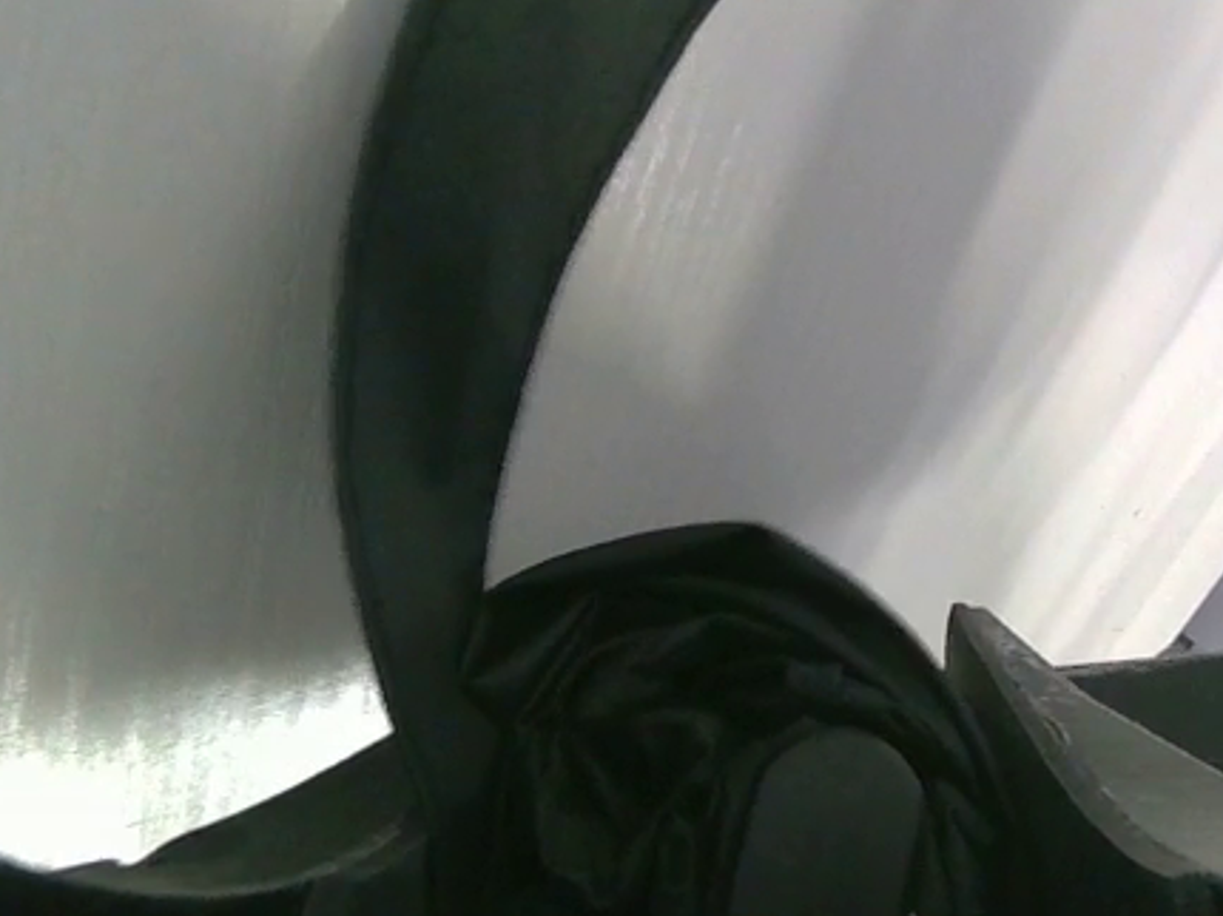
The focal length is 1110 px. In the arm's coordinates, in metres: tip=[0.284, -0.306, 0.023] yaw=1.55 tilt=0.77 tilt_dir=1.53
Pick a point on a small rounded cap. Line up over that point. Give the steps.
Small rounded cap: at (826, 866)
Spot straight below the gripper: (665, 538)
Error right in the picture ≈ -0.029 m (measured in the arm's xy plane; from this camera angle, the point appears right of the landing spot)
Error up in the picture ≈ 0.040 m (measured in the arm's xy plane; from this camera angle, the point appears below the landing spot)
Picture right, in the arm's axes = (cos(yaw), sin(yaw)) = (cos(1.55), sin(1.55)) = (0.021, 1.000)
Picture up, in the arm's axes = (-sin(yaw), cos(yaw)) = (-1.000, 0.021)
Move = error right × picture right + error up × picture up = -0.029 × (0.021, 1.000) + 0.040 × (-1.000, 0.021) = (-0.041, -0.028) m
New position = tip + move = (0.284, -0.306) + (-0.041, -0.028) = (0.243, -0.334) m
Distance to move = √((-0.041)² + (-0.028)²) = 0.050 m
Lined up already (within 0.02 m)? 0.050 ≥ 0.02, so no
